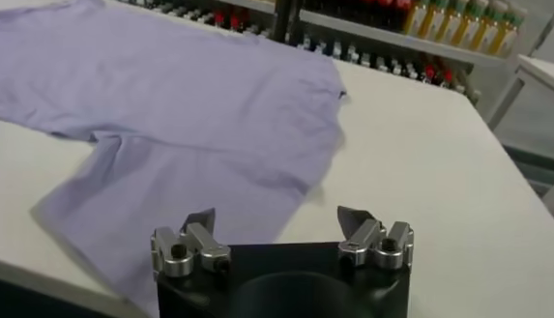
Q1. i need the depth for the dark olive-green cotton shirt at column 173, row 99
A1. dark olive-green cotton shirt not found

